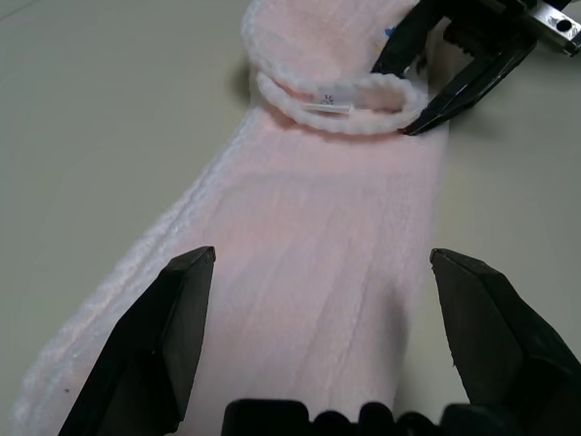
Q1. Tell me the distance between the surface at column 49, row 136 and the surface at column 235, row 119. Use centimetres. Roughly is fine. Say it as you would aloud.
A1. Eleven centimetres

Q2. Which of the surface at column 508, row 395 and the surface at column 545, row 17 is at the greater distance from the camera?
A2. The surface at column 545, row 17

Q3. Which of the surface at column 49, row 136 or the surface at column 204, row 408 is the shorter distance from the camera?
A3. The surface at column 204, row 408

Q4. Which one is more in the foreground, the surface at column 526, row 86 or the surface at column 483, row 46?
A4. The surface at column 483, row 46

Q5. Less than 60 centimetres between the lens and the surface at column 235, row 119?
A5. Yes

Q6. Q: distance between the surface at column 483, row 46 and the surface at column 545, row 17, in centimetres? Roughly is fine. Say it as you would aloud.
A6. Three centimetres

Q7. distance the surface at column 526, row 86 and the surface at column 204, row 408
Use centimetres. Roughly is fine. Say it as you would aloud.
A7. Twenty-nine centimetres

